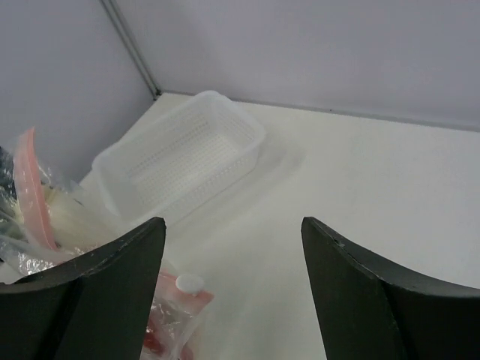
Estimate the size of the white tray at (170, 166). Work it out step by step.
Real size ≈ 34.4 cm
Edges: (107, 205), (252, 118)
Size in the image = √((252 − 107)² + (205 − 118)²) = 169 px
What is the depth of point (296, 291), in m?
0.489
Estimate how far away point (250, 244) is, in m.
0.565
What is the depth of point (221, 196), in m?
0.655
